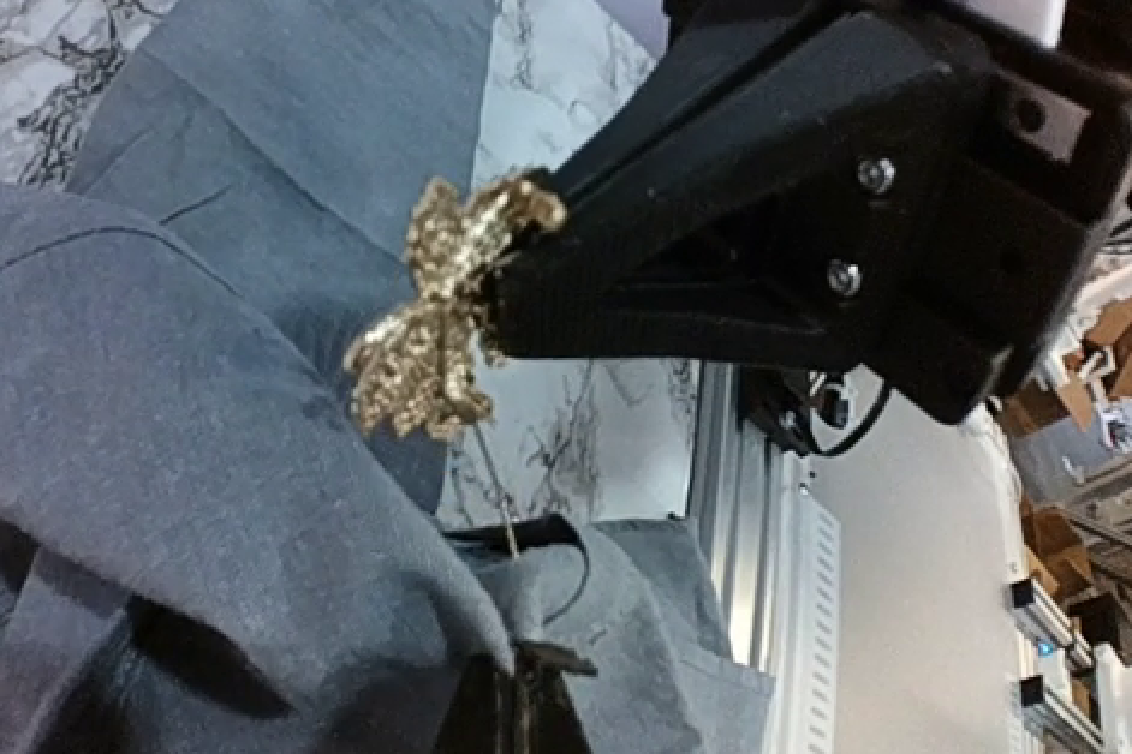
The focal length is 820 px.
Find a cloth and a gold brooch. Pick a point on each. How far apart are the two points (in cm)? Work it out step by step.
Cloth: at (191, 661), depth ≈ 15.2 cm
Gold brooch: at (409, 363), depth ≈ 10.0 cm
Offset in the image plane ≈ 9.1 cm
Depth offset = 15.2 - 10.0 = 5.2 cm
Distance = sqrt(offset in the image plane^2 + depth offset^2) = sqrt(9.1^2 + 5.2^2) = 10.5 cm
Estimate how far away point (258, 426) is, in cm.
12.9
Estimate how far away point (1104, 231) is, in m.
0.115
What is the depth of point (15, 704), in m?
0.135
